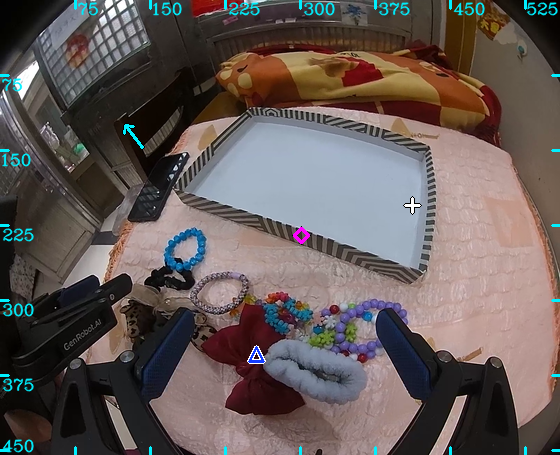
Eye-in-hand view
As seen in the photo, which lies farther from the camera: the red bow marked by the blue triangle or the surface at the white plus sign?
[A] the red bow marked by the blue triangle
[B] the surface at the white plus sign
[B] the surface at the white plus sign
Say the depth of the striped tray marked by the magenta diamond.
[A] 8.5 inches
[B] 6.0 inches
[A] 8.5 inches
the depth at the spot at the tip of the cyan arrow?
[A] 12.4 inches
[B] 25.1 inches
[A] 12.4 inches
